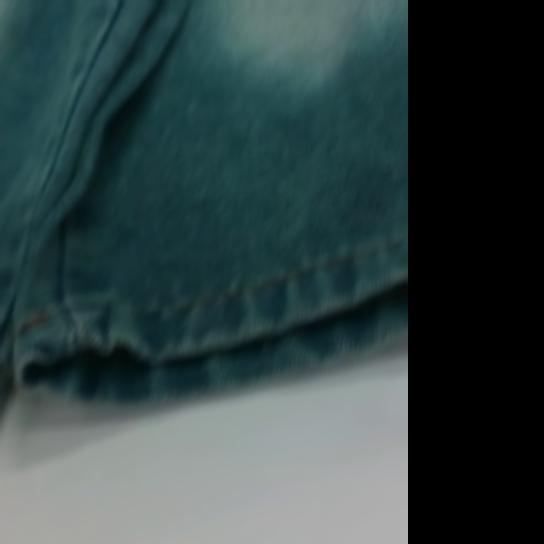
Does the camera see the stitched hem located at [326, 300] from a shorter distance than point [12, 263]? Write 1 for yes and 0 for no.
1
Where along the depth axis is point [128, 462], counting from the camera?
Around 185 mm.
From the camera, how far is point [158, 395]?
The depth is 192 mm.
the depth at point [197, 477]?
It's 178 mm away.
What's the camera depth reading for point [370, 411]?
The depth is 175 mm.
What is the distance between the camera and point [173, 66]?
Its depth is about 265 mm.
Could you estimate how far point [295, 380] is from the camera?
About 185 mm.
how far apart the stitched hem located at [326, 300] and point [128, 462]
About 57 mm, straight-line.
